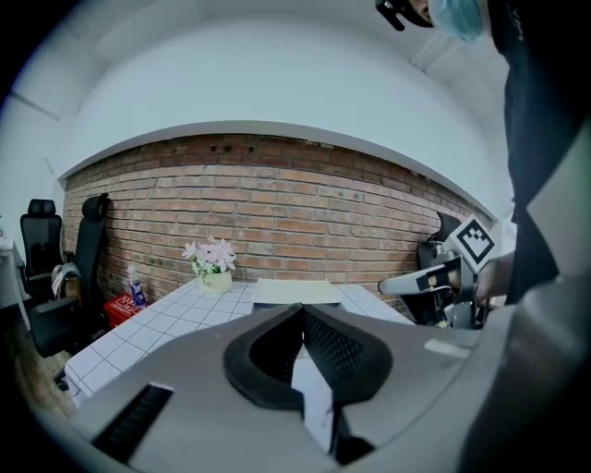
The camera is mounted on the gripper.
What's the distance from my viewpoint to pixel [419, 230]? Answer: 73.5 cm
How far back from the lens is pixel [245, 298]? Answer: 46.3 cm
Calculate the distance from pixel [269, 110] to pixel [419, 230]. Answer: 106.2 cm
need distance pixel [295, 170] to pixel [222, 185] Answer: 35.0 cm
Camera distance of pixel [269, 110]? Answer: 45.5 cm
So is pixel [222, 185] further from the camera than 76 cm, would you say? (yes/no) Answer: no
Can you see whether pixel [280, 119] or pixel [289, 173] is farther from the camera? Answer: pixel [289, 173]
